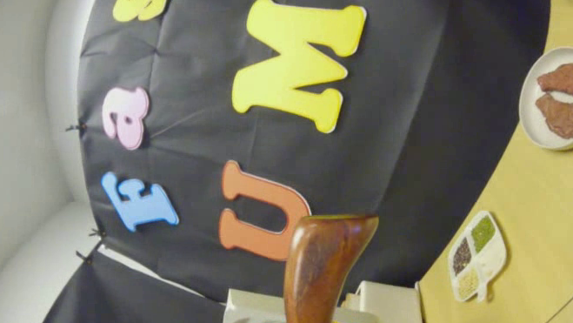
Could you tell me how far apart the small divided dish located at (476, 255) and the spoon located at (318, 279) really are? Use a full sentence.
The distance from the small divided dish located at (476, 255) to the spoon located at (318, 279) is 19.6in.
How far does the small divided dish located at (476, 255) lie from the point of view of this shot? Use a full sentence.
The small divided dish located at (476, 255) lies at roughly 16.0in from the camera.
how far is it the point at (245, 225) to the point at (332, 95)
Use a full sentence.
The vector from the point at (245, 225) to the point at (332, 95) has a length of 19.1in.
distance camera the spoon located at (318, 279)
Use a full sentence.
The camera sees the spoon located at (318, 279) at a depth of 3.3in.
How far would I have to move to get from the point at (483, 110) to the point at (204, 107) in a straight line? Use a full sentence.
As the crow flies, the point at (483, 110) to the point at (204, 107) is 27.5in.
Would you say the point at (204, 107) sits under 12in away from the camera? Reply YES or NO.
NO
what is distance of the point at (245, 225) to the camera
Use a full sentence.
The distance from the camera to the point at (245, 225) is 31.6in.
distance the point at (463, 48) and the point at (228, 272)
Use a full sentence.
The vector from the point at (463, 48) to the point at (228, 272) has a length of 40.1in.
